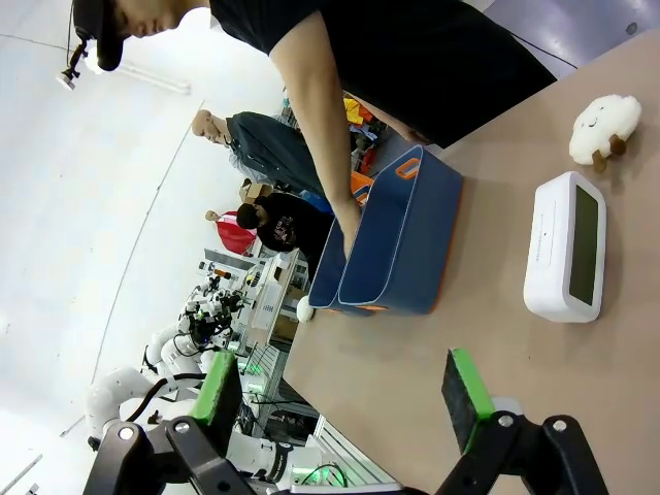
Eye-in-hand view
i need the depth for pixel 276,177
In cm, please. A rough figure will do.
230
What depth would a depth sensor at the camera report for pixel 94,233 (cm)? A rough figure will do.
397
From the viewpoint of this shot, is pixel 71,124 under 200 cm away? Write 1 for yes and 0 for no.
0
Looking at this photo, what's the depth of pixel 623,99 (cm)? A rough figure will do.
28
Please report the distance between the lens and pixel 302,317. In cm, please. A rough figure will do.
117
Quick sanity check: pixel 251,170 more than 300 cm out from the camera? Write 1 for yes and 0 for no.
0
